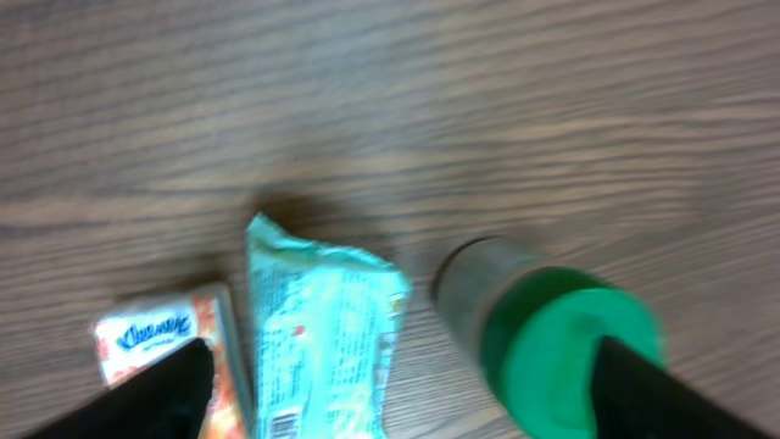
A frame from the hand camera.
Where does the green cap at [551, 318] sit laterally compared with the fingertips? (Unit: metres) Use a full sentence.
Lining my fingers up with the green cap at [551, 318] takes a sideways move of 0.057 metres to the right.

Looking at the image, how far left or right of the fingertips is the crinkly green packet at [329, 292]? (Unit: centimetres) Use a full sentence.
The left/right displacement of the crinkly green packet at [329, 292] relative to the tool tip is 2.7 centimetres to the left.

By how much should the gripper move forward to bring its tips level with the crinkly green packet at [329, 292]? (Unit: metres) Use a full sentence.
Moving straight along its axis, the tool tip reaches the level of the crinkly green packet at [329, 292] after 0.074 metres.

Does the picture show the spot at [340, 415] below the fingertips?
Yes.

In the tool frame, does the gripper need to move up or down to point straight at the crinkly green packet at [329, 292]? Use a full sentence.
In gripper coordinates, pointing straight at the crinkly green packet at [329, 292] requires the gripper to move down.

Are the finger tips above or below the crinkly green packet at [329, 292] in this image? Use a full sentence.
In the image, the finger tips are below the crinkly green packet at [329, 292].

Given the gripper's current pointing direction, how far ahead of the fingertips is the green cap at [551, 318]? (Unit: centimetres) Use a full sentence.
The axial distance from the jaws to the green cap at [551, 318] is 3.9 centimetres.

